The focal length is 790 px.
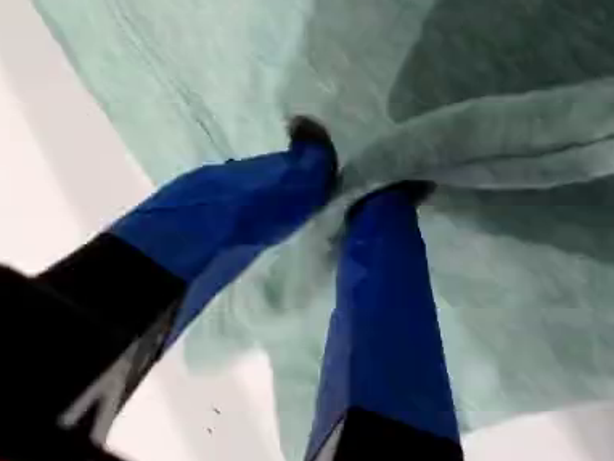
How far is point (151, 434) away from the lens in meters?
0.314

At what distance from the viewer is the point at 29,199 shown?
0.283m

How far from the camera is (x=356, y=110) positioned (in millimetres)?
180

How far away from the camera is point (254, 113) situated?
199mm

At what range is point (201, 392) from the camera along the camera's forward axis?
285 mm

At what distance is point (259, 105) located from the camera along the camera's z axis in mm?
197
